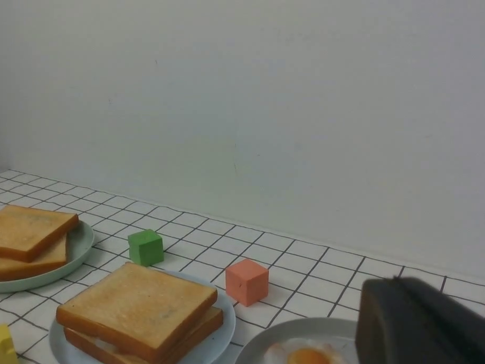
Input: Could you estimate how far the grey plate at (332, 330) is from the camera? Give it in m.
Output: 0.479 m
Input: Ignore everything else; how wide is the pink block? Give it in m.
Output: 0.049 m
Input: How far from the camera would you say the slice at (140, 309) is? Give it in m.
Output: 0.462 m
